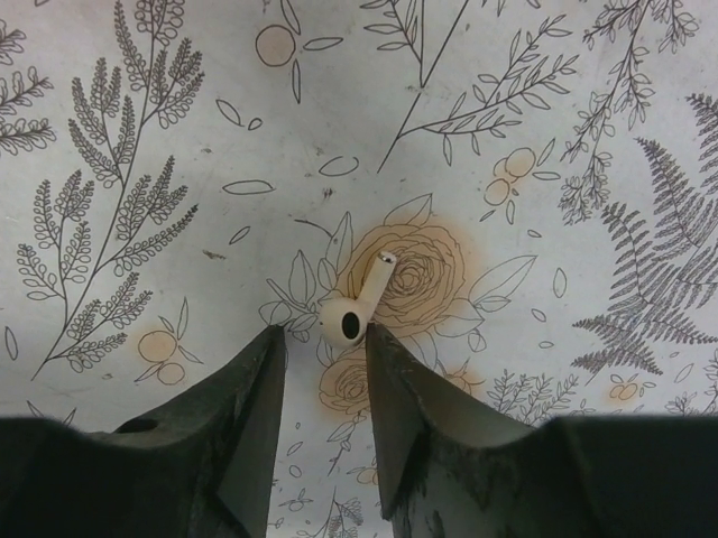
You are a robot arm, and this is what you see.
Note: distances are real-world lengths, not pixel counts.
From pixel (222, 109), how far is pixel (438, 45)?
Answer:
6 centimeters or so.
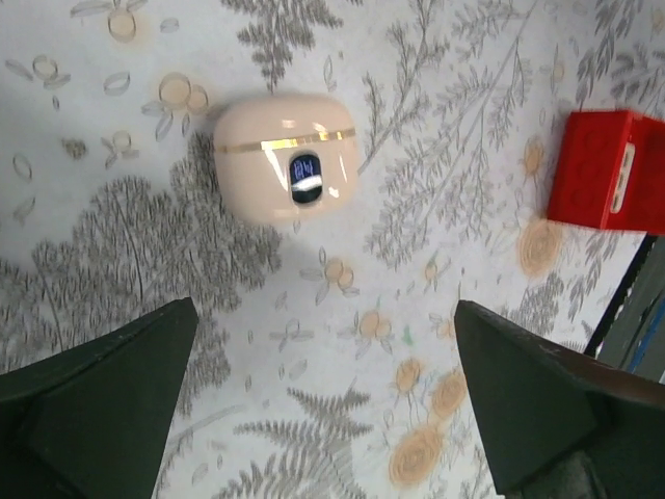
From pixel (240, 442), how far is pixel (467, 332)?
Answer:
12 centimeters or so.
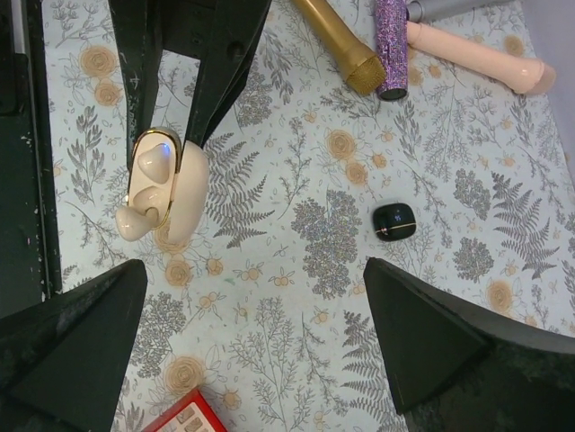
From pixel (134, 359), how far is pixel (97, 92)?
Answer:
29 centimeters or so.
